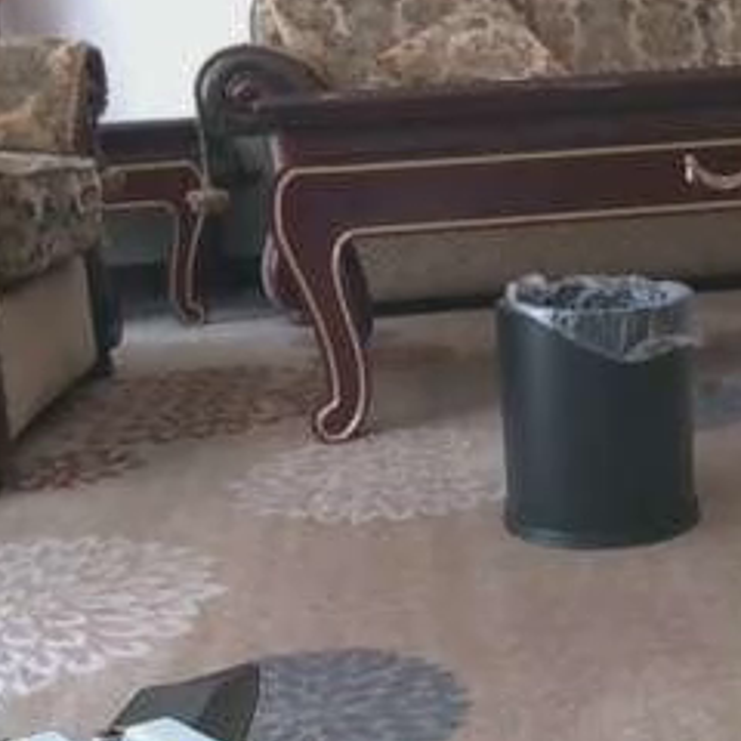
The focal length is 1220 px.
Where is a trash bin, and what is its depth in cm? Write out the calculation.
Location: (594, 353)
Edges: (595, 278), (599, 543)
Apparent size = sqrt((599 - 595)^2 + (543 - 278)^2) = 265 px
Actual size: about 29.3 cm
Distance = focal length * actual size / apparent size = 1220 * 29.3 / 265 = 134.9 cm
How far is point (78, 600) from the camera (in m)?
1.267
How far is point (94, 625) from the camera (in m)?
1.208
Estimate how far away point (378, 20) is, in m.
3.390
